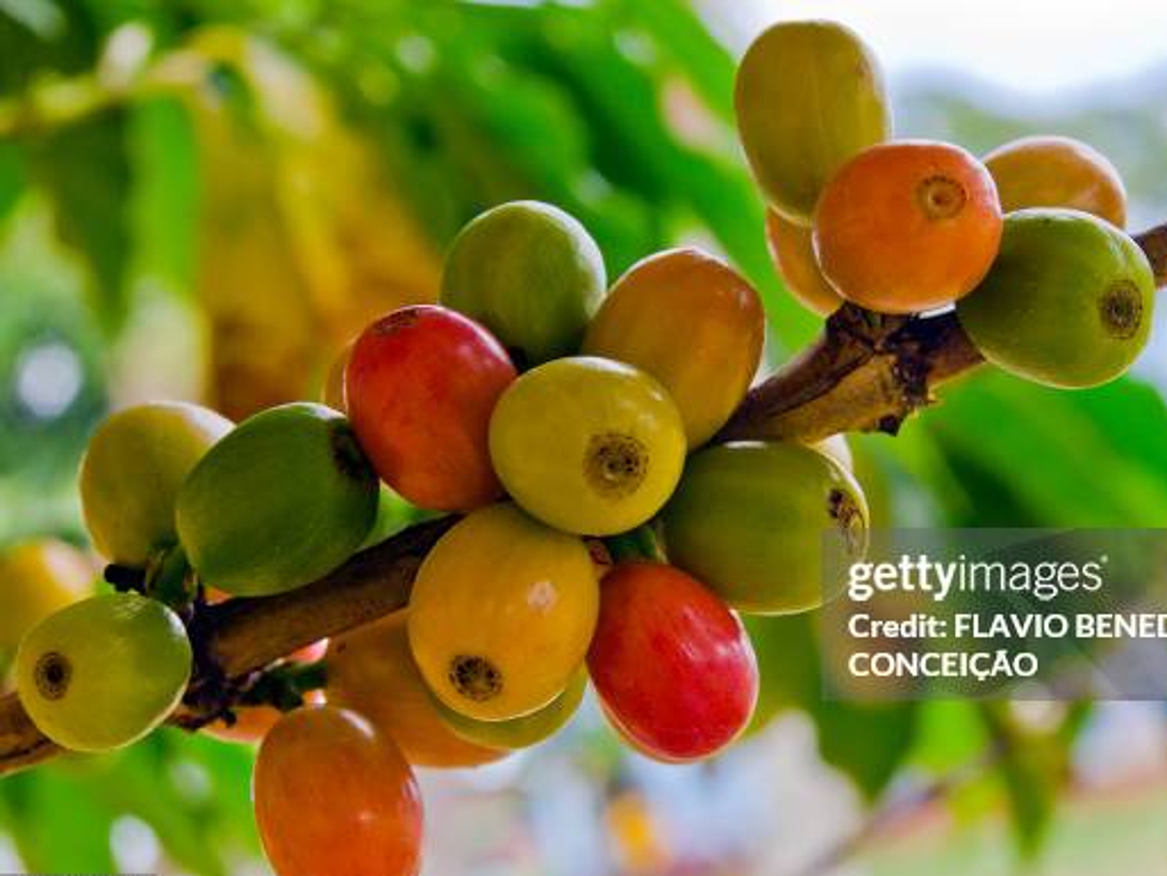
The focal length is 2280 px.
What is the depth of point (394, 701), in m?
0.180
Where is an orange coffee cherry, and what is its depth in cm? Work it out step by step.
Position in the image: (685, 333)
Endpoints: (633, 267), (738, 403)
Size in pixels = sqrt((738 - 633)^2 + (403 - 267)^2) = 172 px
Physical size ≈ 1.3 cm
Depth = focal length * physical size / size in pixels = 2280 * 1.3 / 172 = 17.2 cm
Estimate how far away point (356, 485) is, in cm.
16.6
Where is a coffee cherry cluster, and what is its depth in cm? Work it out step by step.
Position in the image: (940, 217)
Endpoints: (735, 94), (1145, 340)
Size in pixels = sqrt((1145 - 735)^2 + (340 - 94)^2) = 478 px
Physical size ≈ 3.5 cm
Depth = focal length * physical size / size in pixels = 2280 * 3.5 / 478 = 16.7 cm
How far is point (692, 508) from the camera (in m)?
0.166
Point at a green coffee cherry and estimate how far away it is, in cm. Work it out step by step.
Position in the image: (765, 524)
Endpoints: (663, 513), (867, 538)
Size in pixels = sqrt((867 - 663)^2 + (538 - 513)^2) = 206 px
Physical size ≈ 1.5 cm
Depth = focal length * physical size / size in pixels = 2280 * 1.5 / 206 = 16.6 cm
